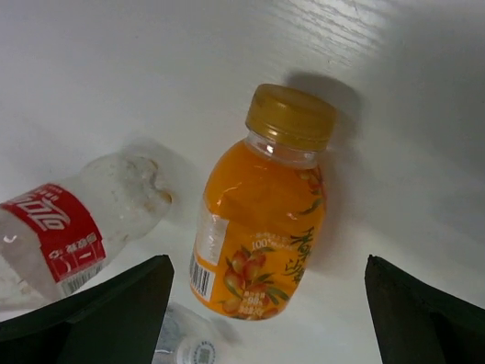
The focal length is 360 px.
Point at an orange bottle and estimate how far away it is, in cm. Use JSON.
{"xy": [265, 221], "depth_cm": 16.9}
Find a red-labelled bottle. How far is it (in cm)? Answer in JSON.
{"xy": [62, 234], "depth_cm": 19.1}
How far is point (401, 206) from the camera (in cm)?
19.1
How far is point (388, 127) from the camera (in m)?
0.173
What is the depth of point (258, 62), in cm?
18.5
